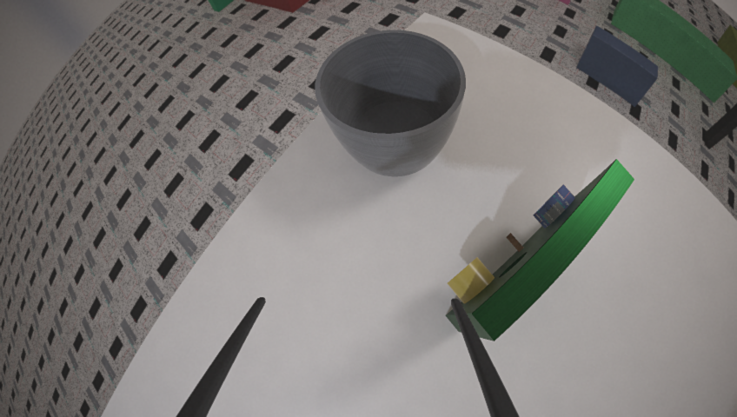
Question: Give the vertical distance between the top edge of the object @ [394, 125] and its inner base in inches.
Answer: 3.9

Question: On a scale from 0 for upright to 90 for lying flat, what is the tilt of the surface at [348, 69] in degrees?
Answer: 5

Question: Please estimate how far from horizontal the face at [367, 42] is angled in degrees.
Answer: 88

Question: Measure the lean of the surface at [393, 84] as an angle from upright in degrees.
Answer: 13

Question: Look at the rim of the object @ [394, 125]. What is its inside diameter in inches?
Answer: 5.0

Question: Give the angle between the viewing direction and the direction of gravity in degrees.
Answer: 21

